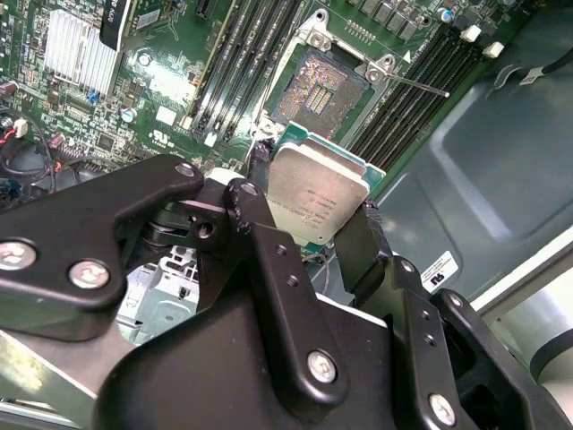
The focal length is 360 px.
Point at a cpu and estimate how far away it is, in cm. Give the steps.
Position in the image: (318, 202)
Opposite edges: (269, 166), (352, 213)
Apparent size = √((352 - 269)² + (213 - 166)²) = 95 px
Physical size ≈ 4.2 cm
Distance = focal length × physical size / apparent size = 360 × 4.2 / 95 = 15.9 cm
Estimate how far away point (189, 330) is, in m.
0.065
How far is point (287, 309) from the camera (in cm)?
7.1
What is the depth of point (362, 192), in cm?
14.7
